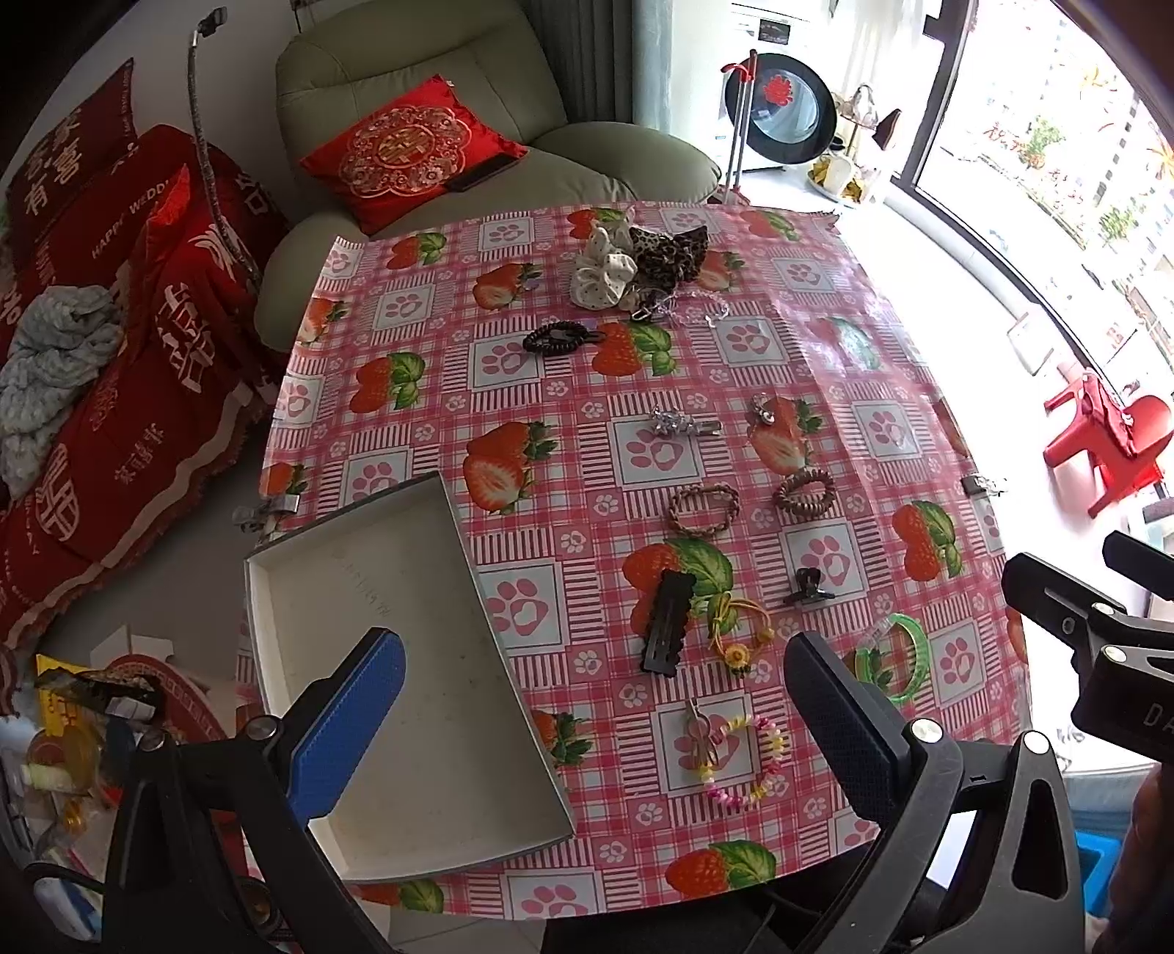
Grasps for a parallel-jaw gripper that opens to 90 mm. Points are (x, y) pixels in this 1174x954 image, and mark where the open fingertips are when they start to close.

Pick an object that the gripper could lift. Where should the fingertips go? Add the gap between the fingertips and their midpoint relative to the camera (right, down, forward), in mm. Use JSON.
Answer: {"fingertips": [[643, 678], [689, 569]], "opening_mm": 90, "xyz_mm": [56, 89, 323]}

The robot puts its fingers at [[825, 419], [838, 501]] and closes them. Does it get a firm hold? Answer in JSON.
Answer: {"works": false, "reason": "slips"}

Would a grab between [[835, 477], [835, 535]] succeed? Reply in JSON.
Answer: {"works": false, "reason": "slips"}

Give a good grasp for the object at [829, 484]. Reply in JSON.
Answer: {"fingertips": [[799, 466], [805, 531]]}

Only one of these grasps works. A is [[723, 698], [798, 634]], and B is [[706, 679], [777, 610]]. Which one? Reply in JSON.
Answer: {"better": "B", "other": "slips"}

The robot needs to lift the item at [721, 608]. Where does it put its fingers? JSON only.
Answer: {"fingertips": [[711, 584], [754, 684]]}

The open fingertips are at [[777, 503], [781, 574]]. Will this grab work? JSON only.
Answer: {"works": false, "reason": "misses"}

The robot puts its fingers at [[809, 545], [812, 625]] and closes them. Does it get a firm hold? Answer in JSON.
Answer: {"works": true}

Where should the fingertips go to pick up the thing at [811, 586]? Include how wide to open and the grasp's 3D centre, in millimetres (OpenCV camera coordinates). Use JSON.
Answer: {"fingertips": [[805, 554], [812, 614]], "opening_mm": 49, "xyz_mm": [173, 66, 328]}

